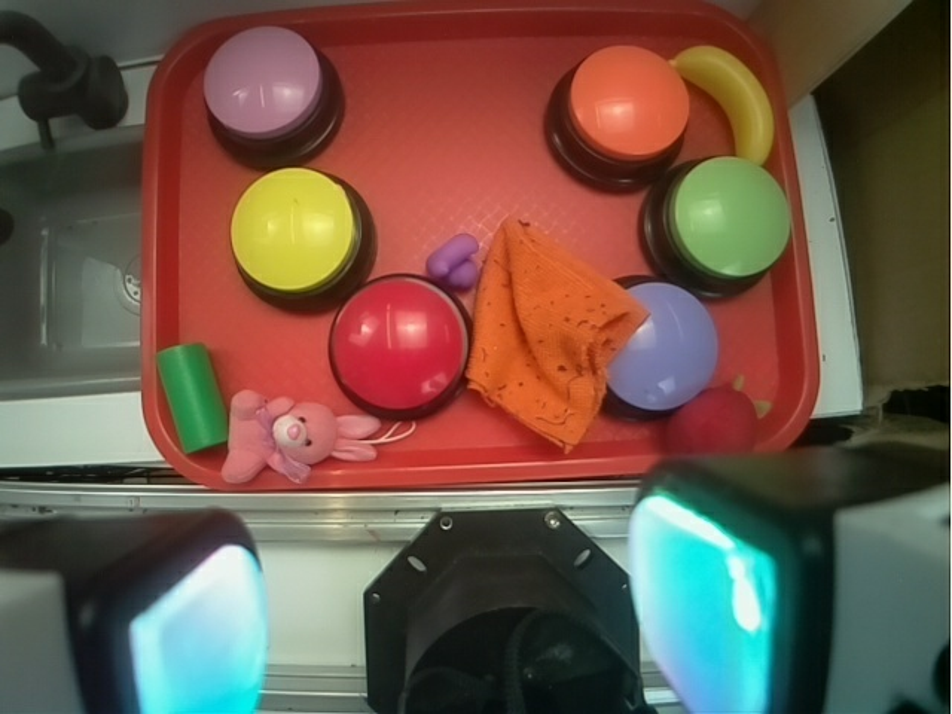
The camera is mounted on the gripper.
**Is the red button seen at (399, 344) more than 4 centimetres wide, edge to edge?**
Yes

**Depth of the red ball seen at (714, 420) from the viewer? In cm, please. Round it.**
25 centimetres from the camera.

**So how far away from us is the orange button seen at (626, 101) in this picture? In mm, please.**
Looks like 266 millimetres.

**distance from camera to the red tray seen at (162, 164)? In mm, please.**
Looks like 295 millimetres.

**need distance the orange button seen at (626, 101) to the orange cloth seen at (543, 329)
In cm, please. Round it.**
Estimated: 14 centimetres.

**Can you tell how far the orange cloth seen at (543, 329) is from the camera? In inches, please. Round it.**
It's roughly 10 inches from the lens.

